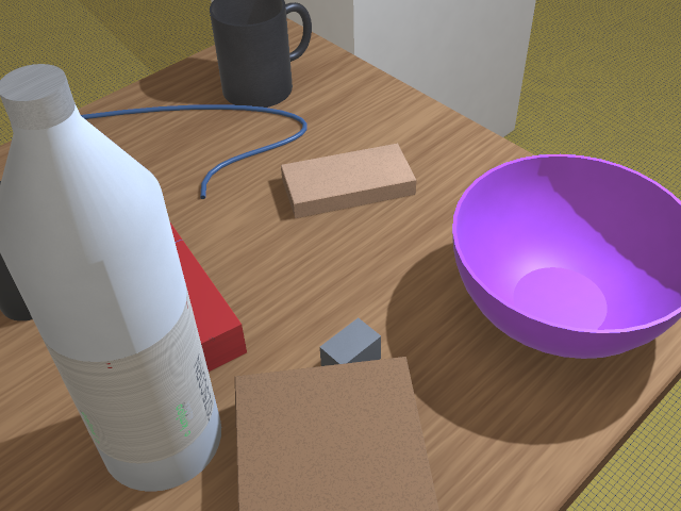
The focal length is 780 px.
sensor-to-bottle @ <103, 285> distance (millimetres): 404
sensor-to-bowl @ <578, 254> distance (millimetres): 692
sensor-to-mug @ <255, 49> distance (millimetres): 818
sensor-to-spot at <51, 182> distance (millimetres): 376
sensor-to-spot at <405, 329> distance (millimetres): 651
